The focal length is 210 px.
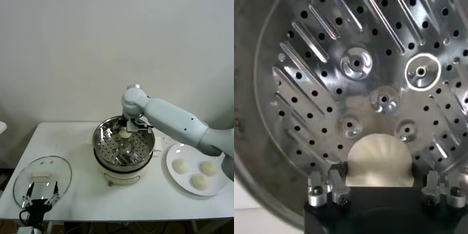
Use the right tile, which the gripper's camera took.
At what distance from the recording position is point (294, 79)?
231 millimetres

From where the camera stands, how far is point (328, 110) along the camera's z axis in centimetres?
24.9

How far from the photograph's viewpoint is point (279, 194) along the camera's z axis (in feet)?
0.76

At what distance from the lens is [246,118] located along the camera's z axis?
0.22m

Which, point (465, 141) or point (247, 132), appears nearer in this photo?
point (247, 132)

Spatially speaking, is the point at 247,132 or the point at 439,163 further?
the point at 439,163

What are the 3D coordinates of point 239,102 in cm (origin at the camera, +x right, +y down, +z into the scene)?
(-10.6, -1.4, 20.8)

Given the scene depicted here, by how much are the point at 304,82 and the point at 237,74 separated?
63mm

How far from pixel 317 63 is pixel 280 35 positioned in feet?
0.14

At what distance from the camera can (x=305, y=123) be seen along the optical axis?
0.25m

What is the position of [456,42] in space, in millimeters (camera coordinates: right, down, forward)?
(113, -79, 212)

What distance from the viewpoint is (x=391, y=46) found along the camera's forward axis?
0.706ft

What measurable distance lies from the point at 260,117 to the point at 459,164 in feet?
0.83

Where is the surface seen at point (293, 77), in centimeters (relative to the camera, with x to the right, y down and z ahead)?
(-6.1, -4.3, 23.0)

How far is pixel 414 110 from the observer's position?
24.4 cm

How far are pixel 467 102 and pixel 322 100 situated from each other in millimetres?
173

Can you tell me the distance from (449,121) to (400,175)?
0.09m

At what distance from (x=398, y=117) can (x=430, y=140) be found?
0.05 m

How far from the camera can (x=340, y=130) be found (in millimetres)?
256

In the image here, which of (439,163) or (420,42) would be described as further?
(439,163)

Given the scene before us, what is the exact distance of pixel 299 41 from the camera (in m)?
0.21
